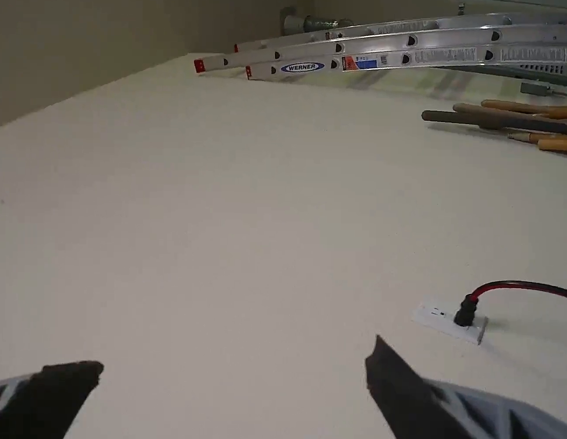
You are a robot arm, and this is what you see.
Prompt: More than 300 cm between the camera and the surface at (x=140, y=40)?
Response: Nope.

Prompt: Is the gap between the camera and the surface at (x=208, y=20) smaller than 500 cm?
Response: Yep.

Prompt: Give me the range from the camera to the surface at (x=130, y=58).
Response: Approximately 235.2 cm.

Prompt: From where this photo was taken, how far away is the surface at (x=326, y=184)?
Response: Approximately 115.8 cm.

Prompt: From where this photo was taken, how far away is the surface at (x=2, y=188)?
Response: Maybe 124.5 cm.

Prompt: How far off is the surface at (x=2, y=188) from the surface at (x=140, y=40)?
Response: My estimate is 148.1 cm.

